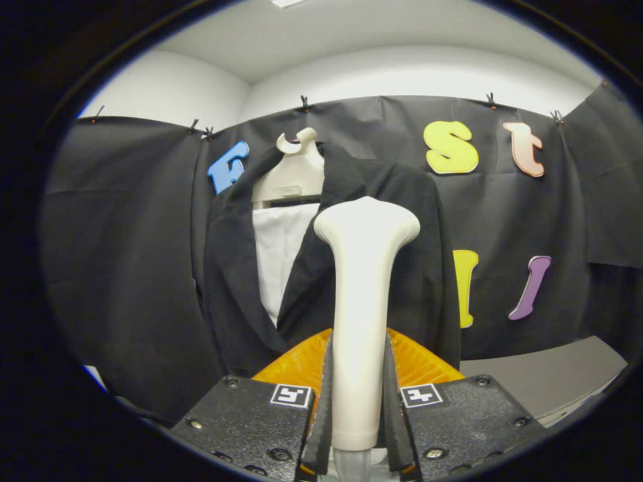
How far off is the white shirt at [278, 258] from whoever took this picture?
approx. 27.8 centimetres
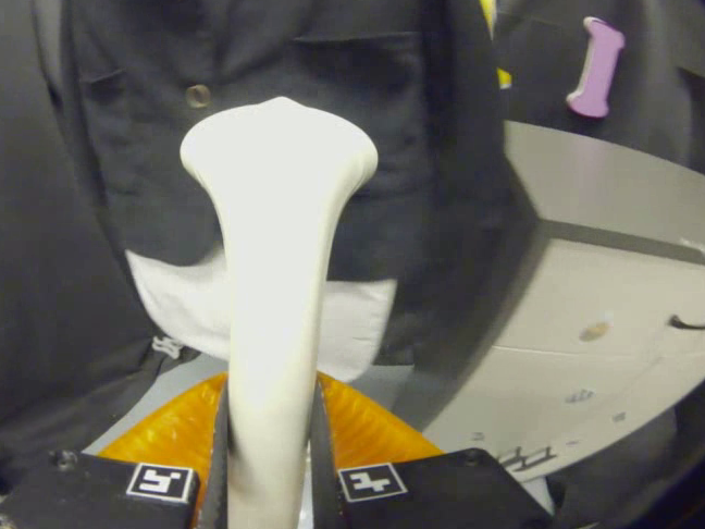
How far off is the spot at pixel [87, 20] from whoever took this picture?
approx. 19.1 centimetres
